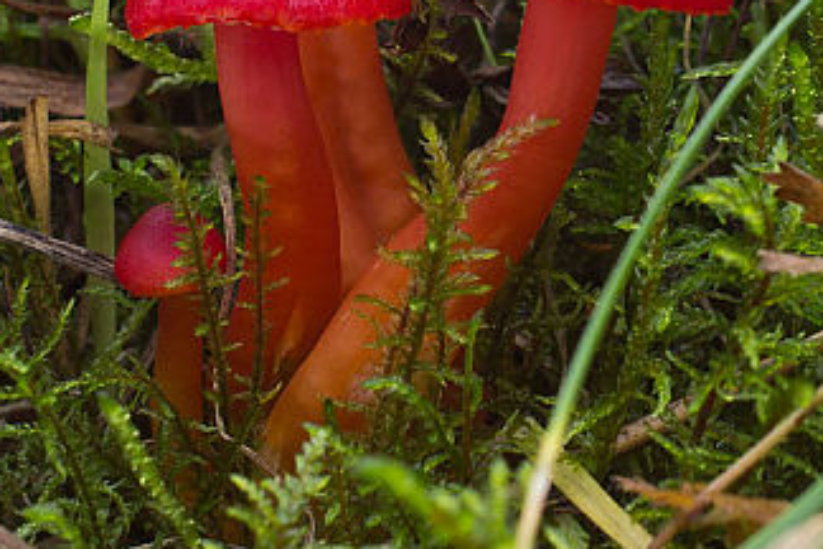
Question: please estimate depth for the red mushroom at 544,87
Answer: 15.7 cm

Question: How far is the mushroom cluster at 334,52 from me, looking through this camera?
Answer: 16.9 cm

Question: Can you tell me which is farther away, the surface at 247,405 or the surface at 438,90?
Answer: the surface at 438,90

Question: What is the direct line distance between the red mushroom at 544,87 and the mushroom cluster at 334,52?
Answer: 2.4 cm

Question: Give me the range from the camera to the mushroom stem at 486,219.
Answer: 15.8 cm

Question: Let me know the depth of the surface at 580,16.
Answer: 15.4 cm

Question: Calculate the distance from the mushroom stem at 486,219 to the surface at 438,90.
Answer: 3.1 cm

